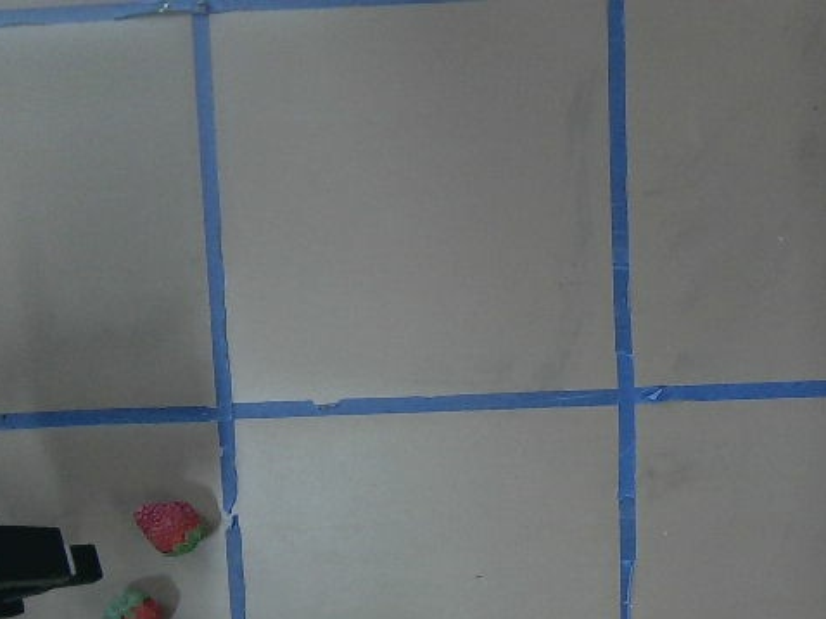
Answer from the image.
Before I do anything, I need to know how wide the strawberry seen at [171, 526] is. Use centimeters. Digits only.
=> 3.5
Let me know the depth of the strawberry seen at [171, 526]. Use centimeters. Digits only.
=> 46.7
